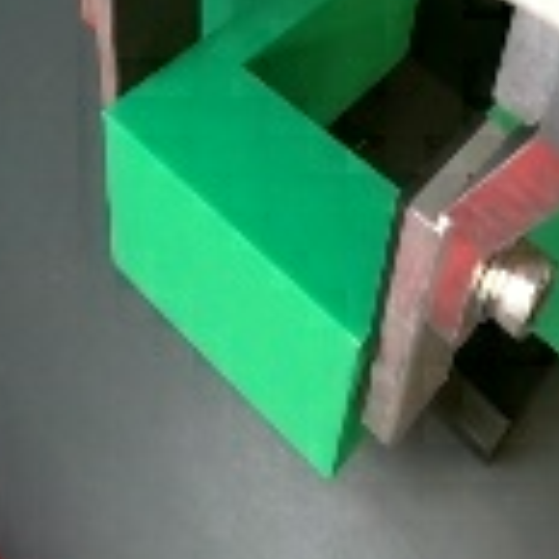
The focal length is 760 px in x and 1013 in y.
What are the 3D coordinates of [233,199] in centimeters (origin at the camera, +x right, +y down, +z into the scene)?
(-0.9, -1.1, 14.8)

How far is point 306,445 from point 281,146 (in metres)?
0.05

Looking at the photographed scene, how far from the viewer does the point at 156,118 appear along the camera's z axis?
159mm

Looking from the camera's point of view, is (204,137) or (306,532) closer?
(204,137)

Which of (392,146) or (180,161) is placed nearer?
(180,161)

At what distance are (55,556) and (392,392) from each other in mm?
150

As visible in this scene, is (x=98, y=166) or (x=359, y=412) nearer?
(x=359, y=412)

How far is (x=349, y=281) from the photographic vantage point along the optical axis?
0.456 ft

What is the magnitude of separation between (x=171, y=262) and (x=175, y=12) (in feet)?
0.14

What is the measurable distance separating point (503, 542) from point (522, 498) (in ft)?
0.03

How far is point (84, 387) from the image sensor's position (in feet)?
0.81

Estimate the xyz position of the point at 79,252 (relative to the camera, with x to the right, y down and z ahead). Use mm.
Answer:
(-69, -7, 257)

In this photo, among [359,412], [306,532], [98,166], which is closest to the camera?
[359,412]

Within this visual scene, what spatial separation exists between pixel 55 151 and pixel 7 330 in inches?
1.97

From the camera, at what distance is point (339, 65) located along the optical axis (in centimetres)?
20.6

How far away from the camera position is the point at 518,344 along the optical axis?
0.686 feet

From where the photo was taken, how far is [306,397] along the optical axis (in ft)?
0.48

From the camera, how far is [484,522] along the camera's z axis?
211 mm

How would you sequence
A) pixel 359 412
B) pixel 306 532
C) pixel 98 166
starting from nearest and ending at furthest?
1. pixel 359 412
2. pixel 306 532
3. pixel 98 166

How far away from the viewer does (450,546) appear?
21.2cm

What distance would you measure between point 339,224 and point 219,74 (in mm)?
42

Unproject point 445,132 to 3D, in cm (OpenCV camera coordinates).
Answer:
(4.7, -3.1, 22.5)

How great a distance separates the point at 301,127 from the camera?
0.16 meters
